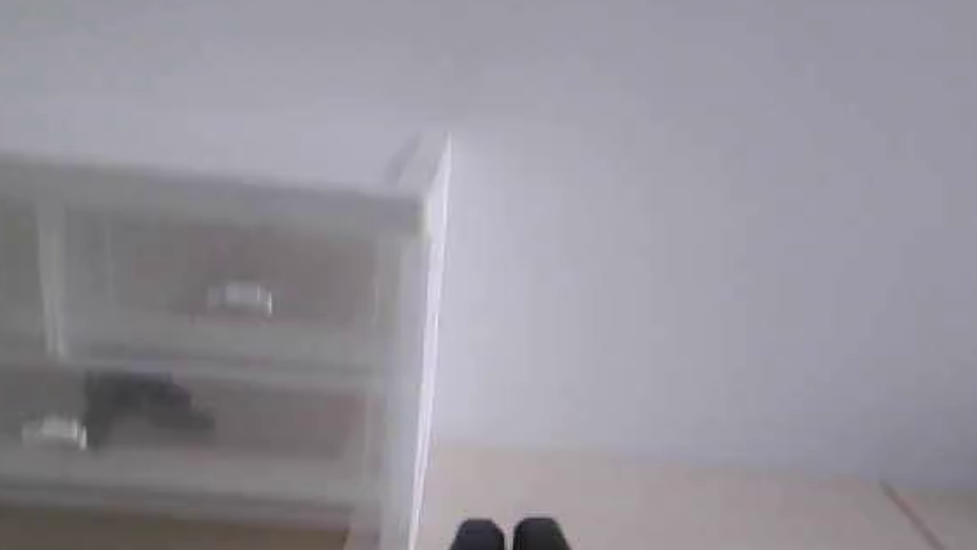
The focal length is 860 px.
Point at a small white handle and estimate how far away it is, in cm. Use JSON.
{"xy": [240, 296], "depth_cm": 44.5}
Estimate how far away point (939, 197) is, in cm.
63.8
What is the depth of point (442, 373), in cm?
68.8
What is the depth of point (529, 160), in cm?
62.6
